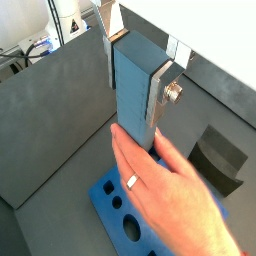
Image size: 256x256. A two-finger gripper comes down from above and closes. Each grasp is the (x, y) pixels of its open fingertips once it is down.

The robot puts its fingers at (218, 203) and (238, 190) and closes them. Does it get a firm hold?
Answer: No

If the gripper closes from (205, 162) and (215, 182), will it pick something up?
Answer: No

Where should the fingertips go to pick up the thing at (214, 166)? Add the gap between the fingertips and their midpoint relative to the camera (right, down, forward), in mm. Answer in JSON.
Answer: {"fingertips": [[198, 174], [215, 162]], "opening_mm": 61, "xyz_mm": [218, 78, 413]}

